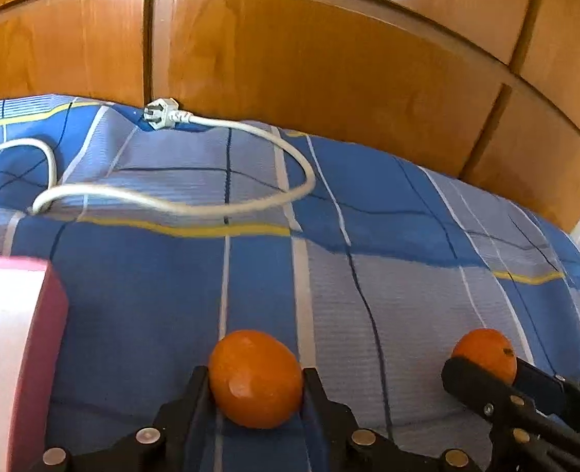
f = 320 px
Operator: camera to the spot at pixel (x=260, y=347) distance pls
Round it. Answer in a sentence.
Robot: Along the camera's viewing axis, the spot at pixel (x=260, y=347) is 10 centimeters out.
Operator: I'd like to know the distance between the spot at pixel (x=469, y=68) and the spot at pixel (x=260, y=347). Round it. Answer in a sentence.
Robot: The distance separating the spot at pixel (x=469, y=68) and the spot at pixel (x=260, y=347) is roughly 37 centimeters.
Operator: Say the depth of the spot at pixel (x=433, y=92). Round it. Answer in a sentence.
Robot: From the lens, the spot at pixel (x=433, y=92) is about 31 centimeters away.
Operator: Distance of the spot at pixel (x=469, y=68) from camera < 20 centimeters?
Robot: no
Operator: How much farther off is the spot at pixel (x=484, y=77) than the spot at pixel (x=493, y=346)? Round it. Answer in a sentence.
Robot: Measured from the camera, the spot at pixel (x=484, y=77) sits behind the spot at pixel (x=493, y=346) by 17 centimeters.
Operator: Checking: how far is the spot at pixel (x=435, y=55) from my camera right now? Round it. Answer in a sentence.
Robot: The spot at pixel (x=435, y=55) has a depth from the camera of 28 centimeters.
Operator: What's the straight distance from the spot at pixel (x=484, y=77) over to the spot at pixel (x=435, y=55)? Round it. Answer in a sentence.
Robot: Going straight from the spot at pixel (x=484, y=77) to the spot at pixel (x=435, y=55) covers 7 centimeters.
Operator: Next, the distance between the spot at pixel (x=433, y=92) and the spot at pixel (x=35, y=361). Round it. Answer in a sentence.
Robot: The 3D distance between the spot at pixel (x=433, y=92) and the spot at pixel (x=35, y=361) comes to 40 centimeters.
